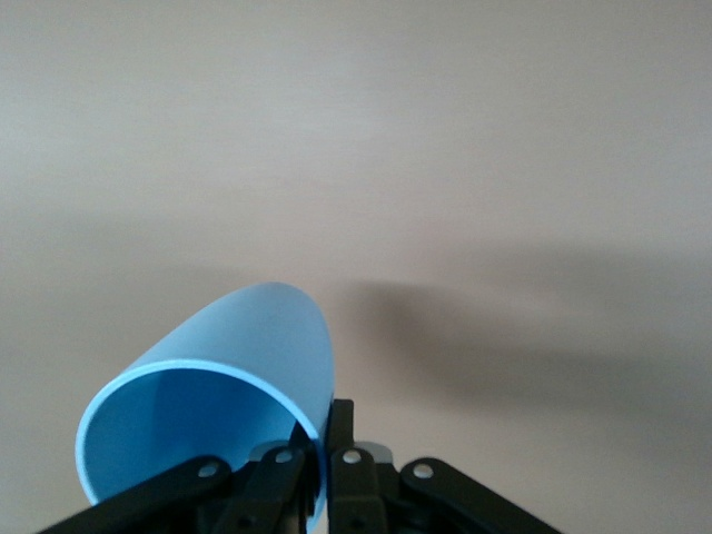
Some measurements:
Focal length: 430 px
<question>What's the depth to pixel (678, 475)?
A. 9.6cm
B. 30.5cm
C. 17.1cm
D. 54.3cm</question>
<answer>B</answer>
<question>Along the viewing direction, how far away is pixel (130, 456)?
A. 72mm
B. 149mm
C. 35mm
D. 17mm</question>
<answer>B</answer>
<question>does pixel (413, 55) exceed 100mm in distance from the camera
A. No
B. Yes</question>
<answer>B</answer>
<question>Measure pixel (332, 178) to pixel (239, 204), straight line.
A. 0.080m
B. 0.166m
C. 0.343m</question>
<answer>A</answer>
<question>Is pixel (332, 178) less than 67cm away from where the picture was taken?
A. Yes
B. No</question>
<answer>A</answer>
